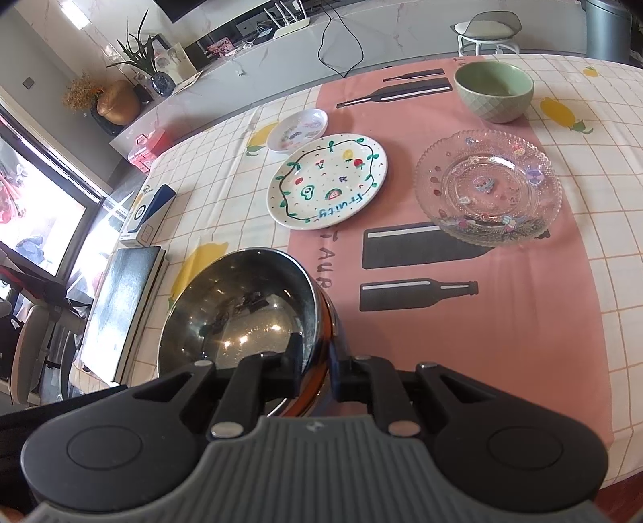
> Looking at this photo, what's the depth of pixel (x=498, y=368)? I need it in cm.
approximately 17.9 centimeters
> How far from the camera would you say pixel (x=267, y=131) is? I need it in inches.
approximately 17.6 inches
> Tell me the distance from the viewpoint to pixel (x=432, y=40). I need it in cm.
approximately 98.5 centimeters
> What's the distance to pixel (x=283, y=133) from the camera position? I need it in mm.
approximately 418 millimeters
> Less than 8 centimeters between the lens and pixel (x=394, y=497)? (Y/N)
Y
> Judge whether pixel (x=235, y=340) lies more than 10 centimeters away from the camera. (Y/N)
Y
